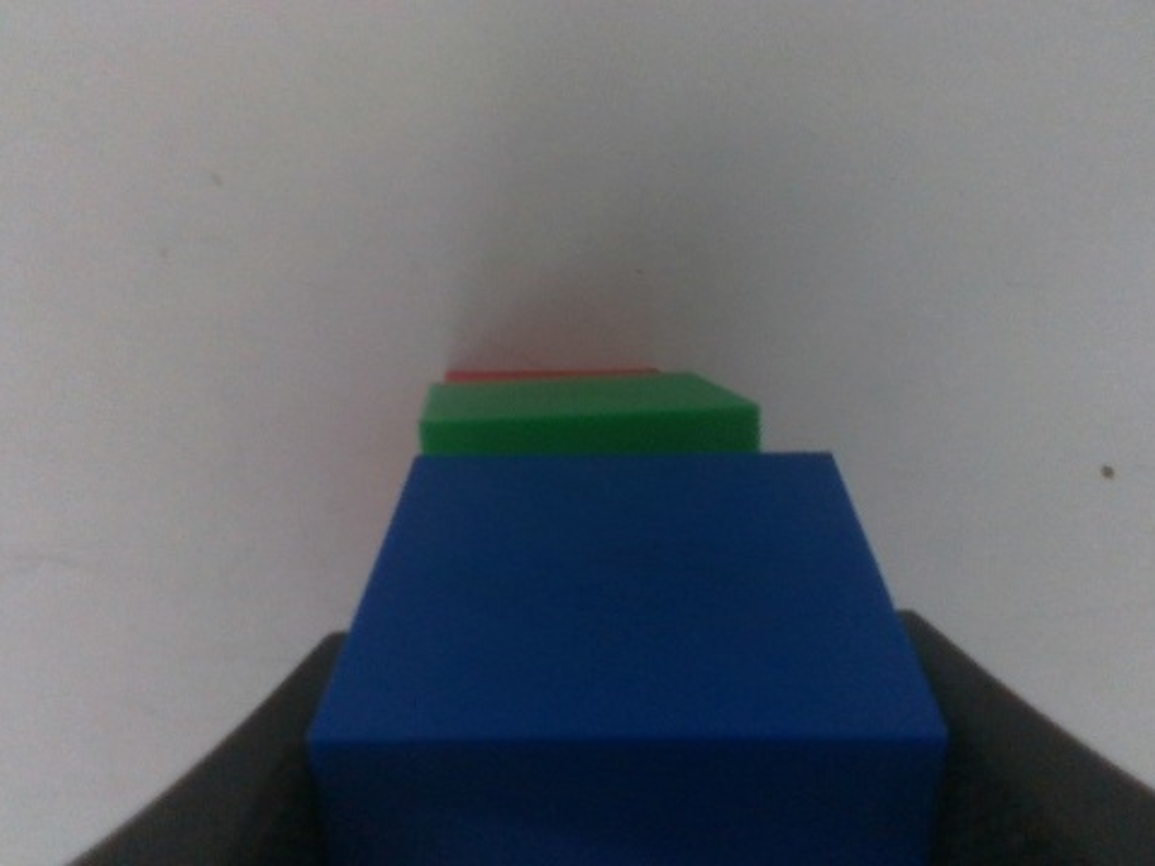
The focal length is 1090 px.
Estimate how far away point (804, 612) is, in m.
0.120
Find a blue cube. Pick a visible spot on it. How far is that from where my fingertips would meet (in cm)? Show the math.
Where the fingertips would meet: at (634, 717), depth ≈ 11.9 cm
Blue cube: at (629, 694), depth ≈ 10.5 cm
Forward = object depth − fingertip depth = 10.5 − 11.9 = -1.4 cm
Right of the fingertips ≈ -0.1 cm
Down from the fingertips ≈ -0.6 cm
Total distance = √(forward² + right² + down²) = √((-1.4)² + (-0.1)² + (-0.6)²) = 1.5 cm
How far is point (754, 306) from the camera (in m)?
0.272
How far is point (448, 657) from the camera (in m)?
0.109
